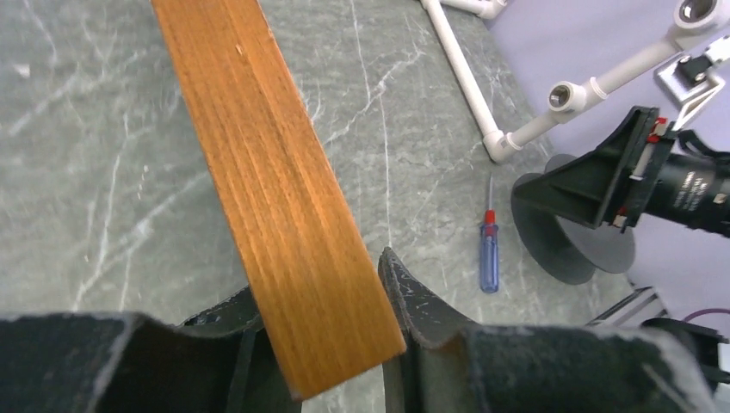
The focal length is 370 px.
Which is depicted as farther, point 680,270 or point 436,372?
point 680,270

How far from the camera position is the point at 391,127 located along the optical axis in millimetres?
530

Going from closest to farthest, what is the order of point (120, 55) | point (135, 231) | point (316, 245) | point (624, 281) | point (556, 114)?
1. point (316, 245)
2. point (135, 231)
3. point (120, 55)
4. point (556, 114)
5. point (624, 281)

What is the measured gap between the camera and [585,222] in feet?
1.016

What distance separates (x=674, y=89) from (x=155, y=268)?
0.464m

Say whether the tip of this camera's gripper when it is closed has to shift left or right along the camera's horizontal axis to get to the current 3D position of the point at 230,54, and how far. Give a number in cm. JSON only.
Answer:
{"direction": "left", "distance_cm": 2.5}

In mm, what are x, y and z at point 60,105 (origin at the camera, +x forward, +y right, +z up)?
(336, -278, 95)

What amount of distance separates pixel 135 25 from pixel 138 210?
0.744ft

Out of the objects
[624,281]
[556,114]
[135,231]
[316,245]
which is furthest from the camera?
[624,281]

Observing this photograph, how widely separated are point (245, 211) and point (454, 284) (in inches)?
16.52

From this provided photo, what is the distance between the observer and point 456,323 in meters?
0.077

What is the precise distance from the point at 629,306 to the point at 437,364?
0.735 metres

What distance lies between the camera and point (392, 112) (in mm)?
545

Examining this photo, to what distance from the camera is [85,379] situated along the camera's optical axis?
31 mm

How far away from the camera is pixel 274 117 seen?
0.274 feet

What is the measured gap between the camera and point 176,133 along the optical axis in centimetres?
37.5

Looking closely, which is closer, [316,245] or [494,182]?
[316,245]

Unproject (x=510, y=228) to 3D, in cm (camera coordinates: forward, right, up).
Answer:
(56.1, 22.2, -3.0)

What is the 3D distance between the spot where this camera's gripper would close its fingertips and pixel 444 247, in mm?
352

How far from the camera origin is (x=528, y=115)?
73.2cm

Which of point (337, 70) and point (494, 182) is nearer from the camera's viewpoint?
point (337, 70)

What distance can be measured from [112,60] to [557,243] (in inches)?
25.22

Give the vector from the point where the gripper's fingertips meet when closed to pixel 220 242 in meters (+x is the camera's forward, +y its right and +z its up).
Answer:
(0.193, -0.126, -0.013)

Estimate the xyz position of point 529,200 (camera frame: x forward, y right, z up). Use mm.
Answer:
(345, 155, 7)

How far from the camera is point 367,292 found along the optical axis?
0.077 meters

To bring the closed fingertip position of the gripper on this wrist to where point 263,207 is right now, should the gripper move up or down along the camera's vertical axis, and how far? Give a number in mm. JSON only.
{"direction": "up", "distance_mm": 18}

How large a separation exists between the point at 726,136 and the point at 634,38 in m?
0.214
